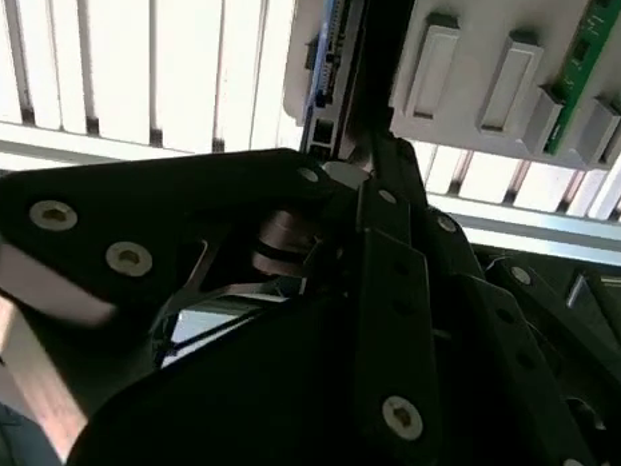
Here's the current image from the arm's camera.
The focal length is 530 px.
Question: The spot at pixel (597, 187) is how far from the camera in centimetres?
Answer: roughly 34.3 cm

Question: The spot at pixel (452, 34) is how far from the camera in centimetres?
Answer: roughly 27.0 cm

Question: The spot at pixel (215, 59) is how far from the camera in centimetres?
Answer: roughly 30.5 cm

